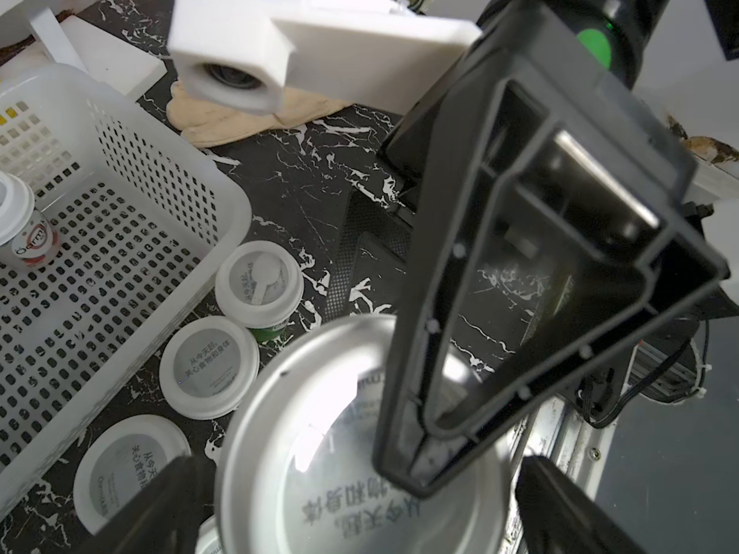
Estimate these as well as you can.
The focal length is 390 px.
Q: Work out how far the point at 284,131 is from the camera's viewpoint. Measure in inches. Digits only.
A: 18.8
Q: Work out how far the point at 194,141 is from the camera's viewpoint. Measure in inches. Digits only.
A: 17.4
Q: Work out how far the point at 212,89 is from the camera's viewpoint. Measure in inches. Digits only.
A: 4.8
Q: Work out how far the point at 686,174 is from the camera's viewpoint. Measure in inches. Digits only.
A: 3.9
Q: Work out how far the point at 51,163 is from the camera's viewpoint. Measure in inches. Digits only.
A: 15.0
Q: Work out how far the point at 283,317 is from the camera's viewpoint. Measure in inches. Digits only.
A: 12.6
